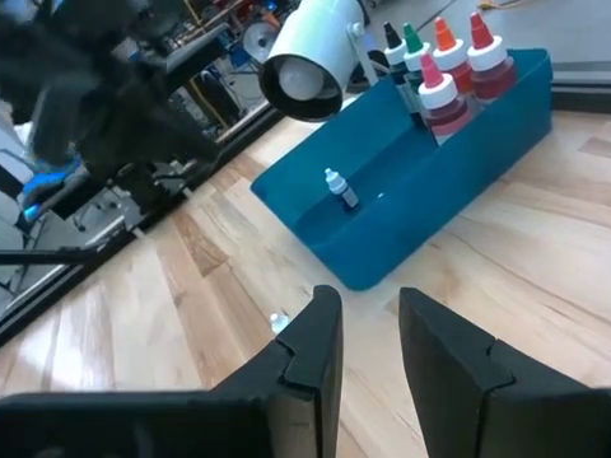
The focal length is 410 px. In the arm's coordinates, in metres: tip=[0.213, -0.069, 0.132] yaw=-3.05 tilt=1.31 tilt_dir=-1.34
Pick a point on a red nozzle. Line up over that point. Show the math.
Red nozzle: at (433, 76)
Going straight down, the gripper lands: below the picture
Error right in the picture ≈ 0.051 m
Error up in the picture ≈ 0.240 m
Picture right, in the arm's axes = (cos(yaw), sin(yaw)) = (cos(-3.05), sin(-3.05)) = (-0.996, -0.091)
Picture up, in the arm's axes = (-sin(yaw), cos(yaw)) = (0.091, -0.996)
Move = error right * picture right + error up * picture up = 0.051 * (-0.996, -0.091) + 0.240 * (0.091, -0.996) = (-0.029, -0.244) m
New position = tip + move = (0.213, -0.069) + (-0.029, -0.244) = (0.184, -0.313) m
Length of the move = sqrt((-0.029)^2 + (-0.244)^2) = 0.246 m
Already lined up (within 0.02 m)? 0.246 >= 0.02, so no
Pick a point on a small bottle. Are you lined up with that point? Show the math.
Small bottle: at (491, 68)
Going straight down, the gripper lands: below the picture
Error right in the picture ≈ 0.096 m
Error up in the picture ≈ 0.257 m
Picture right, in the arm's axes = (cos(yaw), sin(yaw)) = (cos(-3.05), sin(-3.05)) = (-0.996, -0.091)
Picture up, in the arm's axes = (-sin(yaw), cos(yaw)) = (0.091, -0.996)
Move = error right * picture right + error up * picture up = 0.096 * (-0.996, -0.091) + 0.257 * (0.091, -0.996) = (-0.072, -0.265) m
New position = tip + move = (0.213, -0.069) + (-0.072, -0.265) = (0.141, -0.334) m
Length of the move = sqrt((-0.072)^2 + (-0.265)^2) = 0.275 m
Lined up (within 0.02 m)? 0.275 >= 0.02, so no
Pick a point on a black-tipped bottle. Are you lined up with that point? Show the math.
Black-tipped bottle: at (396, 45)
Going straight down, the gripper lands: below the picture
Error right in the picture ≈ 0.038 m
Error up in the picture ≈ 0.380 m
Picture right, in the arm's axes = (cos(yaw), sin(yaw)) = (cos(-3.05), sin(-3.05)) = (-0.996, -0.091)
Picture up, in the arm's axes = (-sin(yaw), cos(yaw)) = (0.091, -0.996)
Move = error right * picture right + error up * picture up = 0.038 * (-0.996, -0.091) + 0.380 * (0.091, -0.996) = (-0.003, -0.382) m
New position = tip + move = (0.213, -0.069) + (-0.003, -0.382) = (0.210, -0.451) m
Length of the move = sqrt((-0.003)^2 + (-0.382)^2) = 0.382 m
Lined up (within 0.02 m)? 0.382 >= 0.02, so no
